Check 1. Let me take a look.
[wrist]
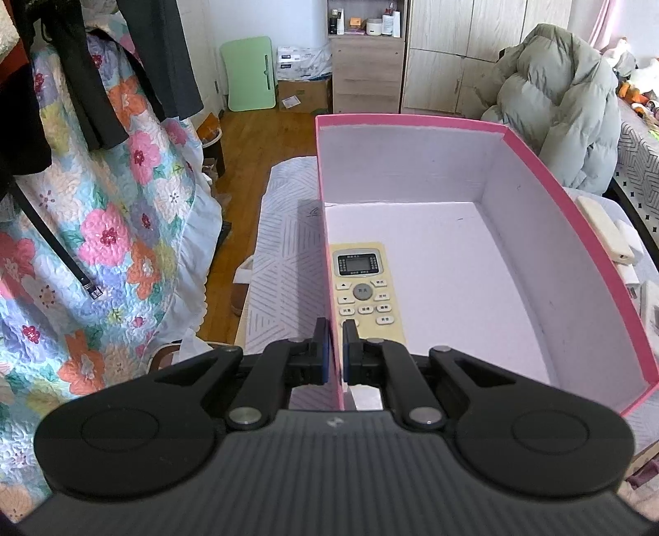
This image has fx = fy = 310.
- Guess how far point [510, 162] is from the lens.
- 27.0 centimetres.
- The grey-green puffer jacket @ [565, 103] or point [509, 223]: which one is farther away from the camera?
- The grey-green puffer jacket @ [565, 103].
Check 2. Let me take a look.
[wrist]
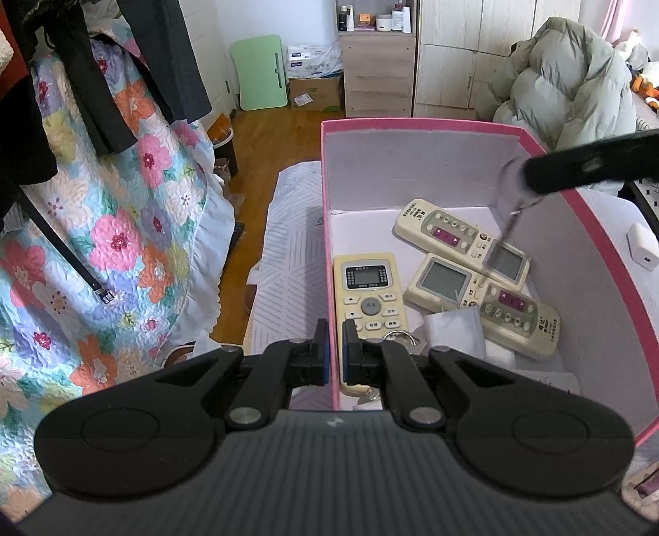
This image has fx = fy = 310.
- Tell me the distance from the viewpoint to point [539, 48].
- 69.3 centimetres.
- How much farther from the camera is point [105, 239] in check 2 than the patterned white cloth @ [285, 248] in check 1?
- 25.9 centimetres.
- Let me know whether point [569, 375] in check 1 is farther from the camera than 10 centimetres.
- Yes.
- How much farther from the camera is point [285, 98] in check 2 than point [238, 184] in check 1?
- 55.2 centimetres.
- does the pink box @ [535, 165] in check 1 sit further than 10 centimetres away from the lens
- Yes.
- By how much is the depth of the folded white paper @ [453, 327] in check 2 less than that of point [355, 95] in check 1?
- 158.6 centimetres.
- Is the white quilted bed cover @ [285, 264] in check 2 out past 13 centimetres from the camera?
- Yes.
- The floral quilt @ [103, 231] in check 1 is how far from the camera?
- 55.3 centimetres.
